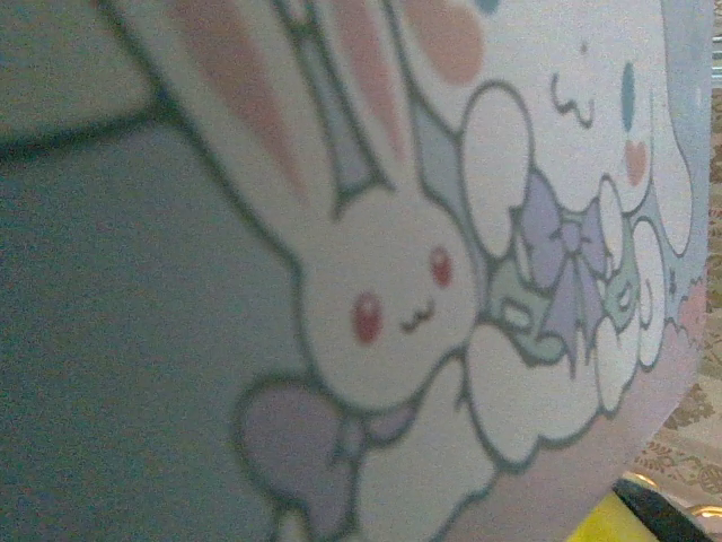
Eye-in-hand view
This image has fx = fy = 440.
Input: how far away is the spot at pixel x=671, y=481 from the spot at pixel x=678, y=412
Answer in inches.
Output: around 3.0 inches
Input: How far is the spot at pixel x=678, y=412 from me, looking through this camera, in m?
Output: around 0.499 metres
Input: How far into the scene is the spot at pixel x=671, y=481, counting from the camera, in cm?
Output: around 49.1 centimetres
